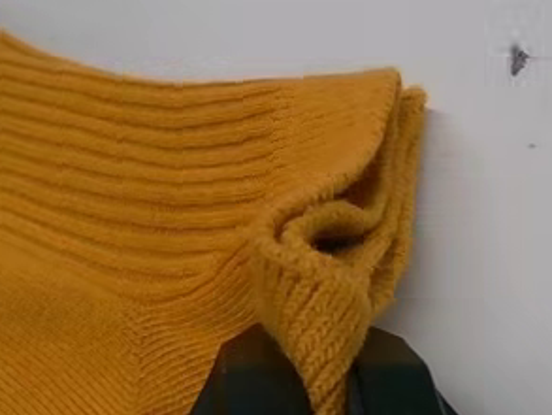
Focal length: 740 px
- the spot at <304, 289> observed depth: 7.4 centimetres.
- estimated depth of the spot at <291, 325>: 7.4 centimetres.
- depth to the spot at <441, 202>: 10.8 centimetres.
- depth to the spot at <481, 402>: 9.1 centimetres.
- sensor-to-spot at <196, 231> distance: 11.0 centimetres.
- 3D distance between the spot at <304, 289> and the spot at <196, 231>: 3.9 centimetres.
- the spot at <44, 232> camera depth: 11.8 centimetres.
